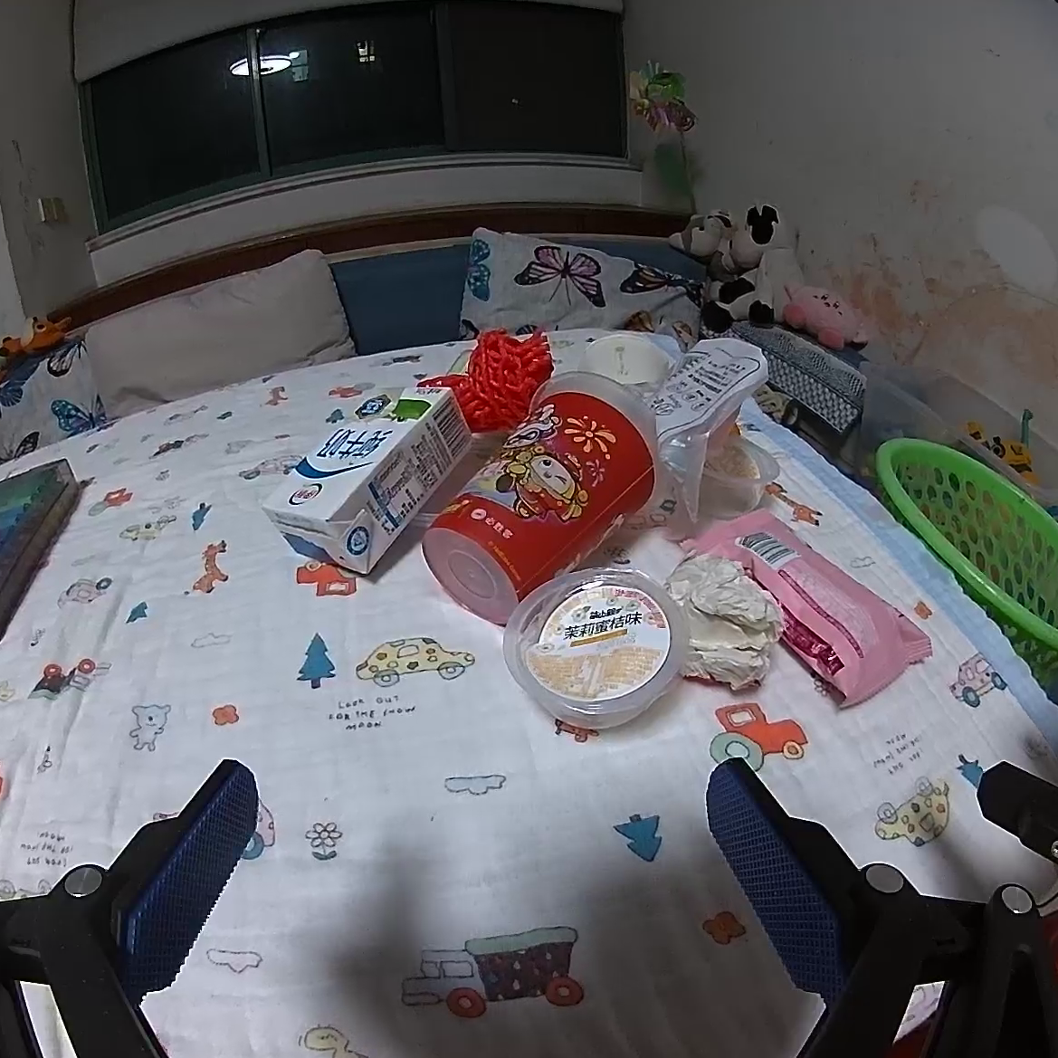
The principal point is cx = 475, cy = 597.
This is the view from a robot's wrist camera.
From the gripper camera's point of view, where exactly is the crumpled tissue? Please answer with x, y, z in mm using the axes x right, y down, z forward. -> [94, 4, 199]
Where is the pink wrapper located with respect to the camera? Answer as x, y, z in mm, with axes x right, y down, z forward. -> [159, -3, 221]
